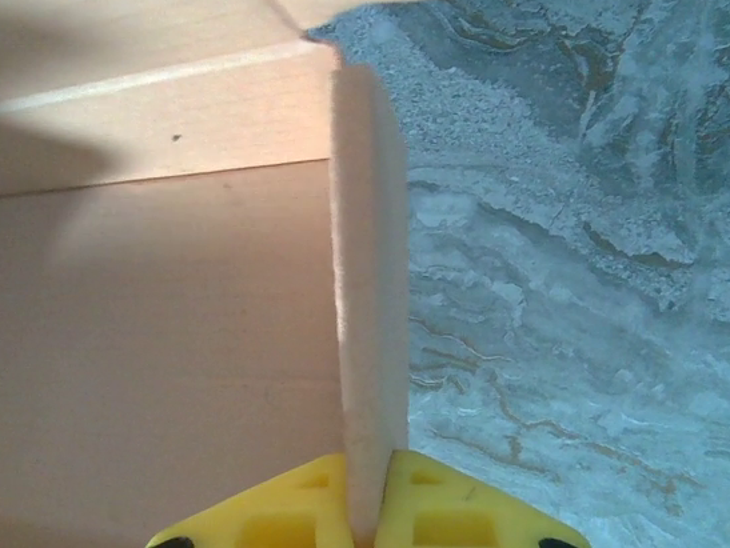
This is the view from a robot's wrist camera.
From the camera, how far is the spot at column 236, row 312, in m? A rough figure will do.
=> 0.11 m
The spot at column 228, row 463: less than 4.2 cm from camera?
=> No
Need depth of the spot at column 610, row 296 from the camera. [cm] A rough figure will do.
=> 20 cm
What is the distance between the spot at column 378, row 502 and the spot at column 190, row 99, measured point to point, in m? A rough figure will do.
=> 0.07 m
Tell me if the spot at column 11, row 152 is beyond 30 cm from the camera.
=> No
